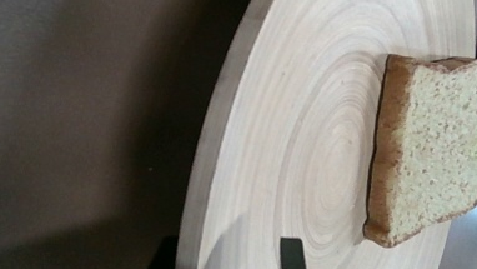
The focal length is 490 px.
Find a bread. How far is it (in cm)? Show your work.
Pixel: (443, 140)
Opposite edges: (434, 224), (455, 59)
Span in the image = sqrt((455 - 434)^2 + (224 - 59)^2) = 166 px
Actual span: about 11.1 cm
Distance from the camera = focal length * actual span / span in the image = 490 * 11.1 / 166 = 32.8 cm
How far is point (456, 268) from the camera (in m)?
0.71
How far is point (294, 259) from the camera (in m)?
0.14
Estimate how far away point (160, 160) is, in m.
0.18
